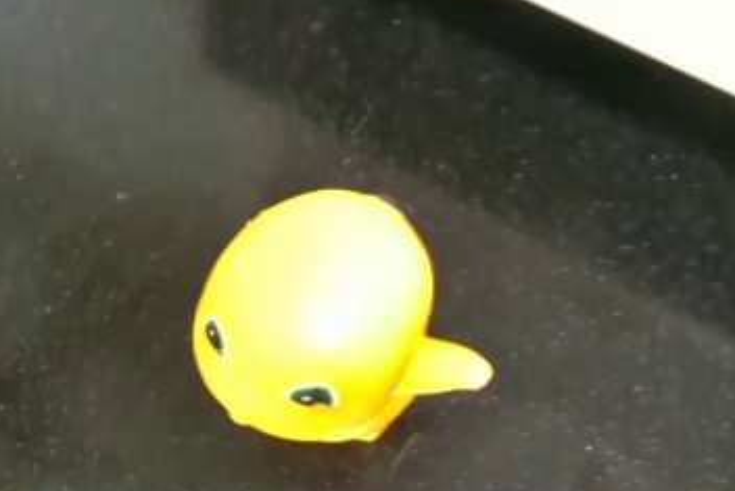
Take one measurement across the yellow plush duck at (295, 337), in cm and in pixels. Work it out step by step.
Physical size ≈ 6.8 cm
Endpoints: (205, 383), (431, 270)
Size in the image = √((431 − 205)² + (383 − 270)²) = 253 px
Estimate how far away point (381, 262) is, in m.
0.172
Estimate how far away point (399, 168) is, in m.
0.331
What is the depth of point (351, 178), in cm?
33.0
